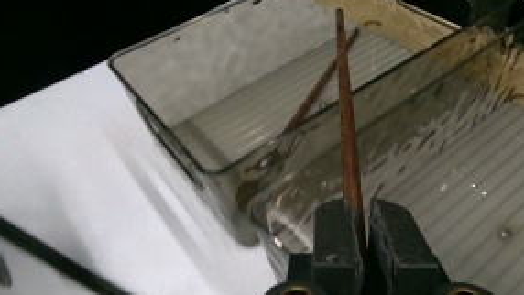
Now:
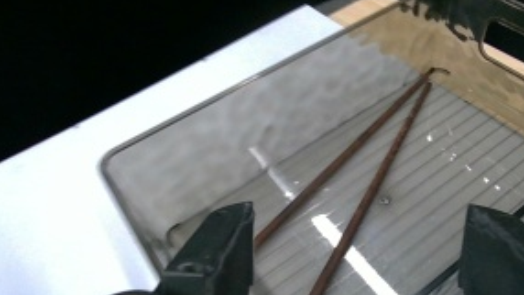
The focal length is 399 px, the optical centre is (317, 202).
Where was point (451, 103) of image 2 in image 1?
[379, 44]
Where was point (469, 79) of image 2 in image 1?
[393, 26]
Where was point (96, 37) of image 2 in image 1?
[97, 4]
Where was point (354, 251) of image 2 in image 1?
hidden
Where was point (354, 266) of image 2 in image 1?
hidden
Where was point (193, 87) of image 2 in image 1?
hidden
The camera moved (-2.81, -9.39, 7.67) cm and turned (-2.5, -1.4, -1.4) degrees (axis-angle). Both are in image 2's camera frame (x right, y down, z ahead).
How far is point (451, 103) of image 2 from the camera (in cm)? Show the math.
Same point in image 1: (379, 44)
Lens distortion: small
Corrected for the turn = (379, 44) rotated by (2.5, 1.4, 1.4) degrees = (394, 24)
Shift in y = 24 − 103 = -79 px
Pixels from centre = 24 − 202 = -178 px
Depth = (focal length × move down − pixels from centre × move ahead) ÷ shift = (399 × (-9.39) − (-178) × 7.67) ÷ (-79) = (-3746.61 − (-1365.26)) ÷ (-79) = -2381.35 ÷ (-79) = 30.1 cm
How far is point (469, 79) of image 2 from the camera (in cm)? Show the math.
Same point in image 1: (393, 26)
Lens distortion: small
Corrected for the turn = (393, 26) rotated by (2.5, 1.4, 1.4) degrees = (409, 6)
Shift in y = 6 − 79 = -73 px
Pixels from centre = 6 − 202 = -196 px
Depth = (focal length × move down − pixels from centre × move ahead) ÷ shift = (399 × (-9.39) − (-196) × 7.67) ÷ (-73) = (-3746.61 − (-1503.32)) ÷ (-73) = -2243.29 ÷ (-73) = 30.7 cm
